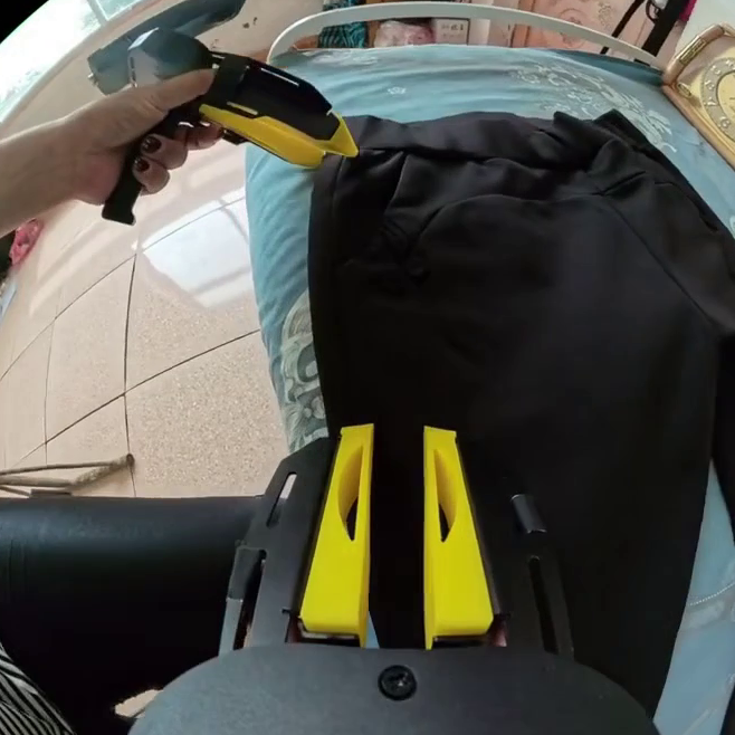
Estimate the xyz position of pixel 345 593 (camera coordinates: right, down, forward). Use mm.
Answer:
(-6, 48, 56)

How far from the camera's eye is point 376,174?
19.9 centimetres

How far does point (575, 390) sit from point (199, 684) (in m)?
0.182

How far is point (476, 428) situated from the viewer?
139 millimetres

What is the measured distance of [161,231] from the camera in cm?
107.7

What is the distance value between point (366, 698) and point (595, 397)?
16.7cm

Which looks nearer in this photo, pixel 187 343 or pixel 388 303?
pixel 388 303

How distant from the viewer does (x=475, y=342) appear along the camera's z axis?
15.5 cm

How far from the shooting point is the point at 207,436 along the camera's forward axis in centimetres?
70.3

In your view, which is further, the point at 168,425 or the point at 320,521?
the point at 168,425

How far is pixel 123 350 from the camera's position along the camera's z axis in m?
0.876

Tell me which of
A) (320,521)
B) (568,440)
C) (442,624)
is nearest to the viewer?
(442,624)

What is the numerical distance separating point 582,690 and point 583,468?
123 millimetres

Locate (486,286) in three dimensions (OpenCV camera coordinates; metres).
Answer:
(0.064, -0.047, 0.166)

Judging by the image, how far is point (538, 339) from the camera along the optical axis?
15.1 centimetres

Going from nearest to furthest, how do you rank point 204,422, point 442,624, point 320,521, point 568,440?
point 442,624, point 320,521, point 568,440, point 204,422

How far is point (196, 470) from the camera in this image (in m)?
0.676

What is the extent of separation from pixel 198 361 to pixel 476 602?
0.882 metres

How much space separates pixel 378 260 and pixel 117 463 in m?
0.971

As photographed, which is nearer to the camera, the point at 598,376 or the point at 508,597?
the point at 508,597

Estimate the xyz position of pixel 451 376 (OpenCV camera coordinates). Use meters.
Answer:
(0.041, 0.004, 0.149)

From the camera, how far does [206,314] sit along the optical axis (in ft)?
2.775
